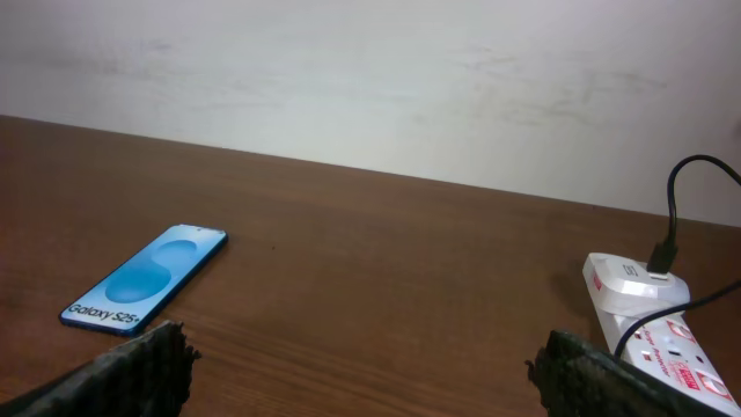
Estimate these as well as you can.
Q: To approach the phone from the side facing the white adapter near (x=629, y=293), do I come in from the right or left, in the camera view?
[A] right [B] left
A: [A]
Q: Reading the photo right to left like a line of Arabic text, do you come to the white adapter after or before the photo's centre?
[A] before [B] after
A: [A]
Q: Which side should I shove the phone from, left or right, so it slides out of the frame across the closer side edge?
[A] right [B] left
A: [A]
